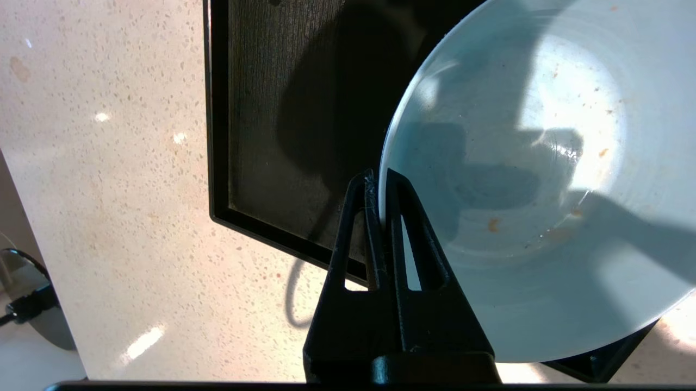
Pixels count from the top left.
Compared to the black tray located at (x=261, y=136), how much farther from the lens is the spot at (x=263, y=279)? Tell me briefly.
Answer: Depth difference is 5.5 centimetres.
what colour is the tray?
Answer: the tray is black.
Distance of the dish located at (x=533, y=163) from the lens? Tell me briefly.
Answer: Estimated at 14.8 centimetres.
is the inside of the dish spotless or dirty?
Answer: dirty, with some food bits
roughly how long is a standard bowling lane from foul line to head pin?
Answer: about 60 feet (18 m)
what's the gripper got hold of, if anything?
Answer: it's got the rim of a round dish between its fingers.
